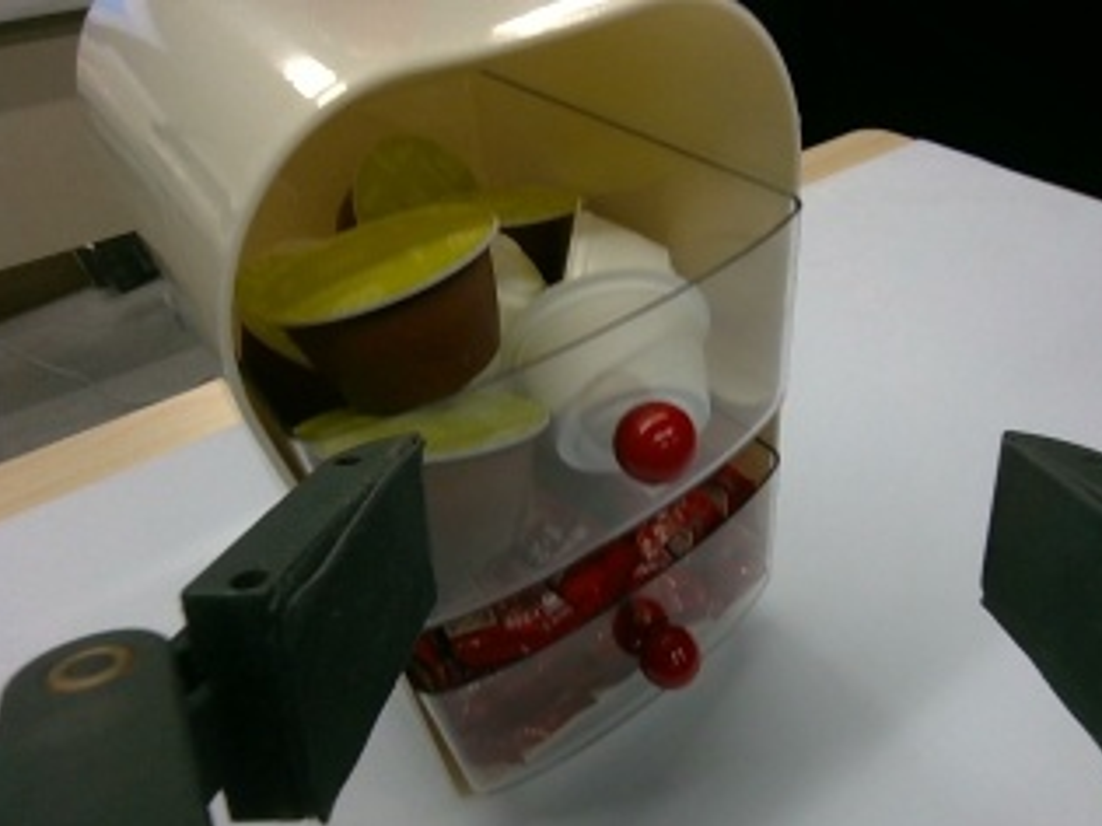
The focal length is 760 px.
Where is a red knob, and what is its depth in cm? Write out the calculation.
Location: (655, 439)
Edge pixels: (613, 442), (694, 442)
Apparent size = 694 - 613 = 81 px
Real size ≈ 1.6 cm
Depth = focal length · real size / apparent size = 760 · 1.6 / 81 = 15.0 cm
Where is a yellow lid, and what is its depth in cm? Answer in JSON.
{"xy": [390, 299], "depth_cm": 14.2}
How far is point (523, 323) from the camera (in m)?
0.171
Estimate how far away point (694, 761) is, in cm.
24.4
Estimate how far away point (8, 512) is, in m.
0.366
